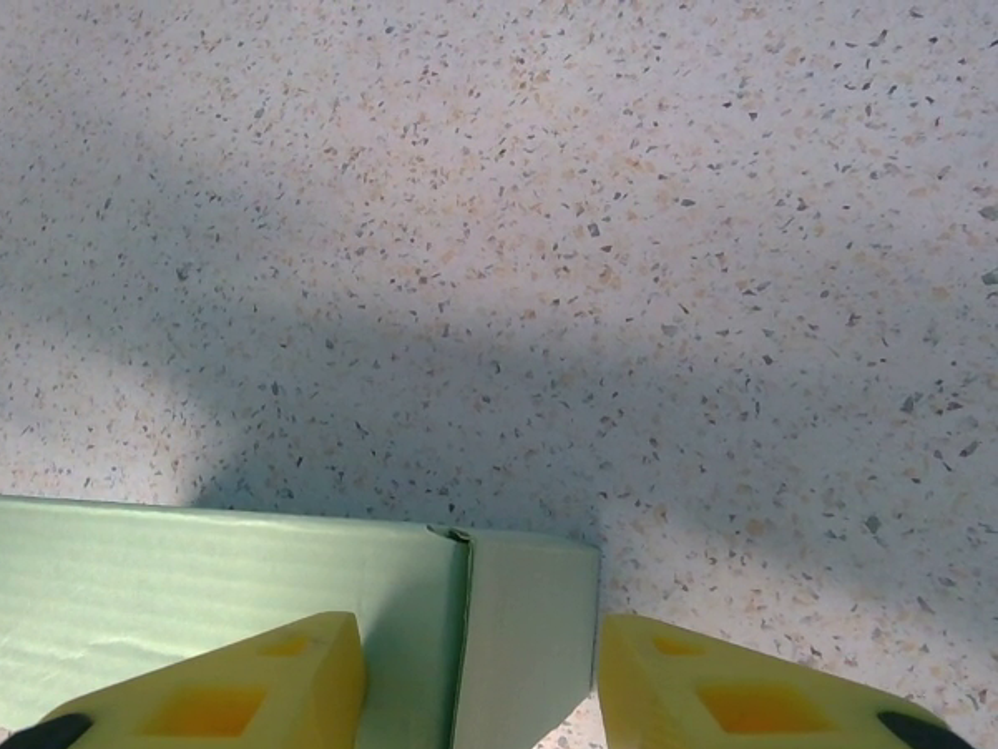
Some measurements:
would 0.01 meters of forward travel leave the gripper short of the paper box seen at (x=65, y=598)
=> yes
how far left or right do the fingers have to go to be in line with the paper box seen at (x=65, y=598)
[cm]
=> left by 7.6 centimeters
